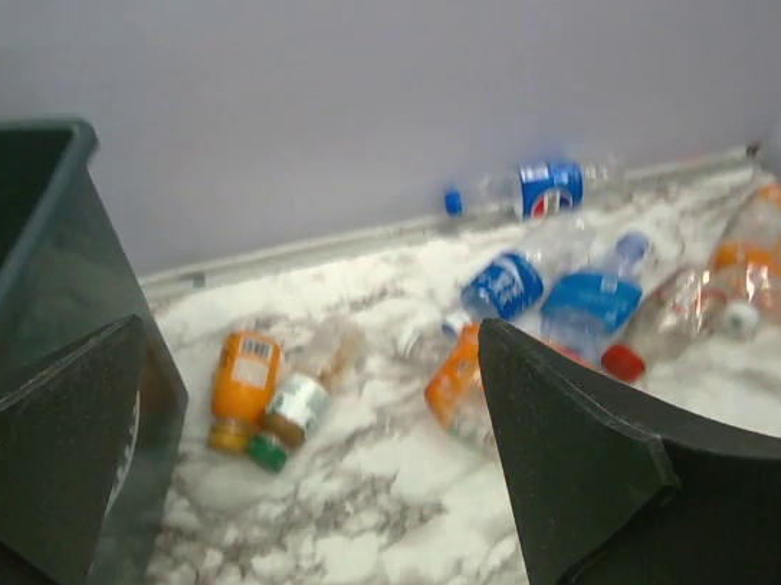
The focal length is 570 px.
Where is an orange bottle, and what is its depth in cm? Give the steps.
Location: (249, 361)
Opposite edges: (225, 450), (258, 332)
Span in pixels = √((258 − 225)² + (450 − 332)²) = 123 px
Real span ≈ 12.0 cm
Distance from the camera = focal length × real span / span in pixels = 570 × 12.0 / 123 = 55.6 cm
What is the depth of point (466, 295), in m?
0.618
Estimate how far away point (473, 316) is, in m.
0.606
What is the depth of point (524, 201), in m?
0.716
